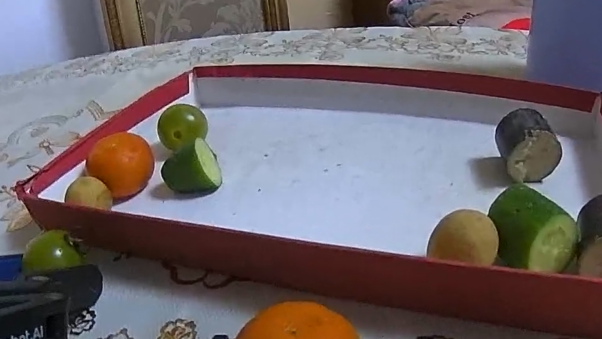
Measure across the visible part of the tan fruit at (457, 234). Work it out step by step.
Actual span ≈ 2.7 cm
Endpoints: (432, 231), (498, 240)
Span in the image = √((498 − 432)² + (240 − 231)²) = 67 px
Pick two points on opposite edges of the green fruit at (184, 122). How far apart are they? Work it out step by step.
Actual span ≈ 3.3 cm
Endpoints: (158, 135), (203, 114)
Span in the image = √((203 − 158)² + (135 − 114)²) = 50 px
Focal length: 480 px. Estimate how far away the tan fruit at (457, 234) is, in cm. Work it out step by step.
Depth = focal length × actual span / span in the image = 480 × 2.7 / 67 = 19.3 cm
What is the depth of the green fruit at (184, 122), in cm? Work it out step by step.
Depth = focal length × actual span / span in the image = 480 × 3.3 / 50 = 31.7 cm
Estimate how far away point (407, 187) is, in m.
0.258
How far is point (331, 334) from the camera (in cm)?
12.8
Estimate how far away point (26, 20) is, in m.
0.780
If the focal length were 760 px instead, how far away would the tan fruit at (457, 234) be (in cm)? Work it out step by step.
Depth = focal length × actual span / span in the image = 760 × 2.7 / 67 = 30.6 cm
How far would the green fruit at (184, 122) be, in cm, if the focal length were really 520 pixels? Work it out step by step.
Depth = focal length × actual span / span in the image = 520 × 3.3 / 50 = 34.3 cm
